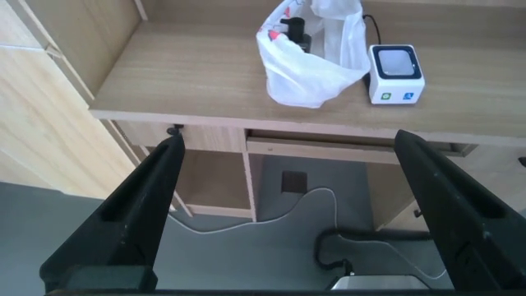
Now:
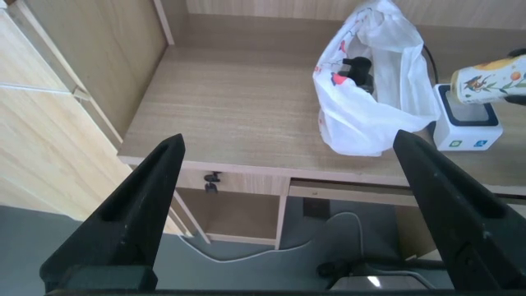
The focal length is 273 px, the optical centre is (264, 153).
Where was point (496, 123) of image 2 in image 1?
[419, 76]
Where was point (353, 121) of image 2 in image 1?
[290, 72]
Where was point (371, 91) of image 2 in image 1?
[308, 48]
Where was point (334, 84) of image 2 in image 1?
[271, 39]
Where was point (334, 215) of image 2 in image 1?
[311, 190]
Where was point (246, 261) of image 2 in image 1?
[226, 232]
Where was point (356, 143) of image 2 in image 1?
[293, 93]
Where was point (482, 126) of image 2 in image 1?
[407, 79]
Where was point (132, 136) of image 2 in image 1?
[103, 95]
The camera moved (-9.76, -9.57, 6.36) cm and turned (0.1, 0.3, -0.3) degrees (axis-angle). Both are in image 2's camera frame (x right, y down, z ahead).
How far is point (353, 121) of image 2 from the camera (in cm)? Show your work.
Same point in image 1: (290, 72)
Lens distortion: small
With the camera's turn undone = (290, 72) rotated by (-0.1, -0.3, 0.3) degrees = (289, 73)
Shift in x = 289 - 353 = -64 px
Pixels from centre = 289 - 264 = 25 px
Depth = (focal length · move right - pixels from centre · move ahead) / shift = (273 · (-9.76) - 25 · 6.36) / (-64) = (-2664.48 - 159) / (-64) = -2823.48 / (-64) = 44.1 cm
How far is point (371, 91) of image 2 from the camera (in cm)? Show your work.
Same point in image 1: (308, 48)
Lens distortion: small
With the camera's turn undone = (308, 48) rotated by (-0.1, -0.3, 0.3) degrees = (307, 49)
Shift in x = 307 - 371 = -64 px
Pixels from centre = 307 - 264 = 43 px
Depth = (focal length · move right - pixels from centre · move ahead) / shift = (273 · (-9.76) - 43 · 6.36) / (-64) = (-2664.48 - 273.48) / (-64) = -2937.96 / (-64) = 45.9 cm
